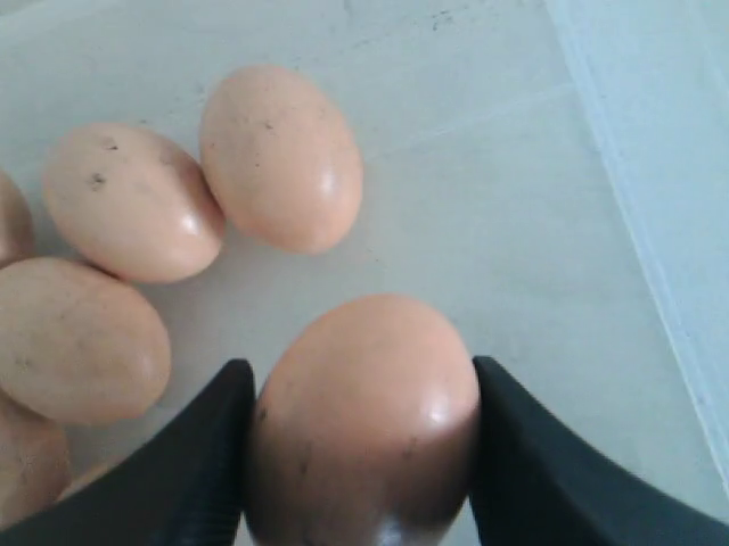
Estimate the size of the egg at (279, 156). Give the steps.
True size ~ 5.4 cm
Endpoints: (234, 73), (329, 248)
Size in pixels = sqrt((329 - 234)**2 + (248 - 73)**2) = 199 px
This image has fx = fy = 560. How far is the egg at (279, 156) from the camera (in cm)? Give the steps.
Distance from the camera = focal length * true size / size in pixels = 560 * 5.4 / 199 = 15.2 cm
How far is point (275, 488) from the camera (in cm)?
8.6
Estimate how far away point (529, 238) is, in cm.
17.9
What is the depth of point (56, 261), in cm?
16.1
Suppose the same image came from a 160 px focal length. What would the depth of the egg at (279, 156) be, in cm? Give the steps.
Distance from the camera = focal length * true size / size in pixels = 160 * 5.4 / 199 = 4.3 cm
